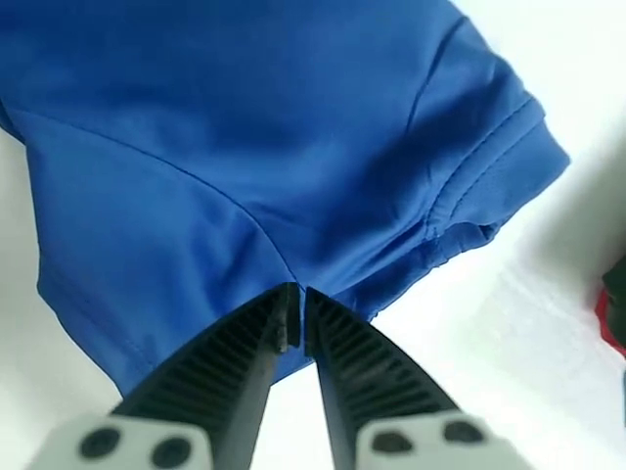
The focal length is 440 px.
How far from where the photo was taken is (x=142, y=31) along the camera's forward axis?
162mm

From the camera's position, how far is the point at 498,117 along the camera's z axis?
0.163m

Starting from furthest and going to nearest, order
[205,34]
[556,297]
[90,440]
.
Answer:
1. [556,297]
2. [205,34]
3. [90,440]

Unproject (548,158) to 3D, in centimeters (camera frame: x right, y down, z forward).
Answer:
(8.8, -3.0, 17.3)

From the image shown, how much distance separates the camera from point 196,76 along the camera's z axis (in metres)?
0.167

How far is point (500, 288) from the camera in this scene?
195mm

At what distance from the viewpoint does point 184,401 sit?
86mm

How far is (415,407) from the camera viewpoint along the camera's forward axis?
0.084 m

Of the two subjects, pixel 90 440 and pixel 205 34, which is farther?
pixel 205 34

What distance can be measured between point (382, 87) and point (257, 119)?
49 mm

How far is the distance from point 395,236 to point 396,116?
1.86 inches

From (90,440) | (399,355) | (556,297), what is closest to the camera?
(90,440)

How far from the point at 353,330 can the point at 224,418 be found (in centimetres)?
3.9

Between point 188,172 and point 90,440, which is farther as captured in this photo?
point 188,172

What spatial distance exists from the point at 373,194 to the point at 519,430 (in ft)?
0.468

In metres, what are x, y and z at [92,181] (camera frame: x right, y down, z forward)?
(-0.091, -0.021, 0.174)

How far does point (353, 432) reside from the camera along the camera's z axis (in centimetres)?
8.0

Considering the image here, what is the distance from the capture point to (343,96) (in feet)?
0.554

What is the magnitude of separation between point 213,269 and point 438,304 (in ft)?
0.327

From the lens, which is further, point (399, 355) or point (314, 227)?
point (314, 227)

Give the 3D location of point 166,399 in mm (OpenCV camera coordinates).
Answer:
(-30, 32, 86)

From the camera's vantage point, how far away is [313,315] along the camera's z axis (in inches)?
4.77

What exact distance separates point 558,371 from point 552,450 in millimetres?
47
